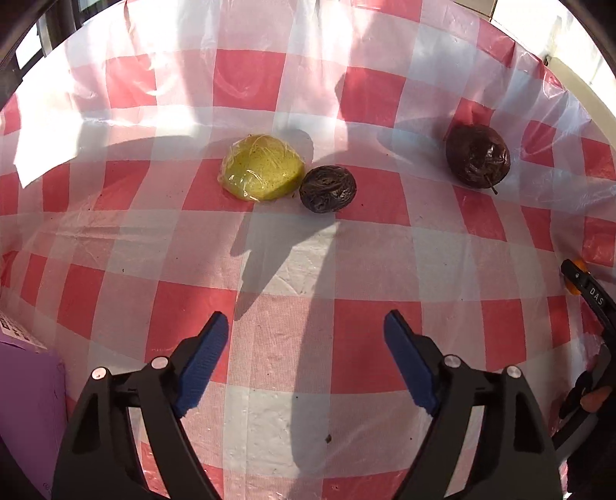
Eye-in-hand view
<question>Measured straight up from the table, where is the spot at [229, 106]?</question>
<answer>about 3.2 centimetres</answer>
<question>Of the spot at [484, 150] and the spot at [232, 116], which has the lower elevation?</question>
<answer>the spot at [232, 116]</answer>
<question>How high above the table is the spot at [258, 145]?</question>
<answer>about 2.8 centimetres</answer>
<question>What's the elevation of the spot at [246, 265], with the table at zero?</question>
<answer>about 0.0 centimetres</answer>
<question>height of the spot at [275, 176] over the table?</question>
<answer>about 1.6 centimetres</answer>
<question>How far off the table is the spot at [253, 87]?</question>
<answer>about 4.8 centimetres</answer>
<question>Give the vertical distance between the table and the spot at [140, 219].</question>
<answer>about 0.0 centimetres</answer>
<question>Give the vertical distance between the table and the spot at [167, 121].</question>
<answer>about 2.9 centimetres</answer>
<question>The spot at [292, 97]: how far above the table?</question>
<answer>about 3.7 centimetres</answer>
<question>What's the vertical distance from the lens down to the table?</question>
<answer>about 13.3 centimetres</answer>
